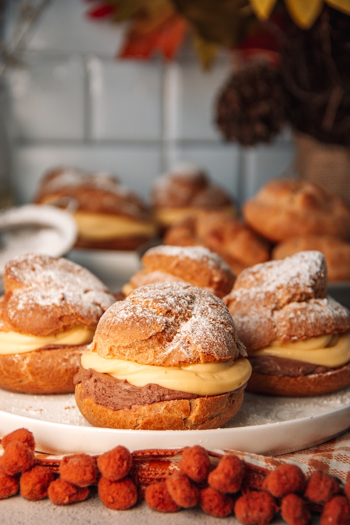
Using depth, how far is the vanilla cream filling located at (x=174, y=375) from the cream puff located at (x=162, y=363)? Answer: 7 mm
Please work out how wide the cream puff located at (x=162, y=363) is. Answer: 76 mm
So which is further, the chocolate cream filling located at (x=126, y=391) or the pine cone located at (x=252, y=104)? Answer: The pine cone
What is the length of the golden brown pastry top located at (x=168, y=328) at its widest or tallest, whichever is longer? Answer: 62 mm
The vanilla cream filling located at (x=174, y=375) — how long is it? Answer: 74 mm
